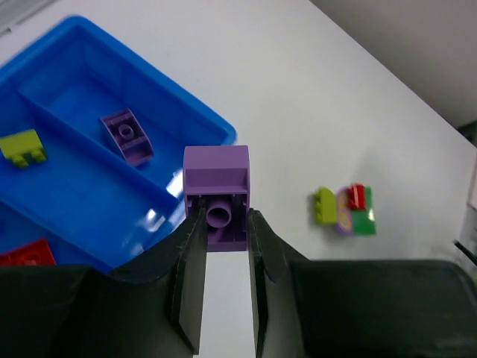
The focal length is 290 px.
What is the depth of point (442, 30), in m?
0.51
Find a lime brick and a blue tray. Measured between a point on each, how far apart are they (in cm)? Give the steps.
Lime brick: at (21, 146), depth ≈ 27.1 cm
Blue tray: at (83, 202), depth ≈ 30.4 cm
Offset across the image ≈ 6.8 cm
Depth offset = 30.4 - 27.1 = 3.3 cm
Straight-line distance = √(offset across the image² + depth offset²) = √(6.8² + 3.3²) = 7.6 cm
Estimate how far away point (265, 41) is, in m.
0.46
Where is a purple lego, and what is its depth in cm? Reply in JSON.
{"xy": [217, 187], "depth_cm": 14.1}
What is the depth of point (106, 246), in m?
0.30
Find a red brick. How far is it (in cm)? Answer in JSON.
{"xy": [27, 254], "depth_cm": 26.2}
